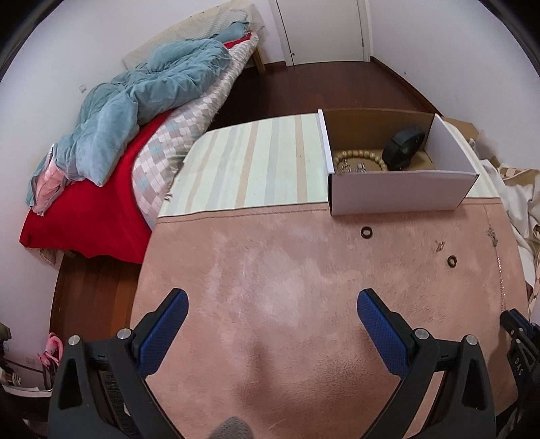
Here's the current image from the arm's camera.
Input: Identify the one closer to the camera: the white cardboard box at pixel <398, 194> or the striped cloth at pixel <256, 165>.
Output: The white cardboard box
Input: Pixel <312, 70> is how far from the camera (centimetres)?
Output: About 153.9 centimetres
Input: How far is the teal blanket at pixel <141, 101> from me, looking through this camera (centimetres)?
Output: About 35.6 centimetres
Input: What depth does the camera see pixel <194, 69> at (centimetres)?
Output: About 49.6 centimetres
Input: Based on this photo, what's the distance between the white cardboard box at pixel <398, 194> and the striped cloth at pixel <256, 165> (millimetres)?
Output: About 205 millimetres
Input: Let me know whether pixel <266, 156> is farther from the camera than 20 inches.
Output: Nope
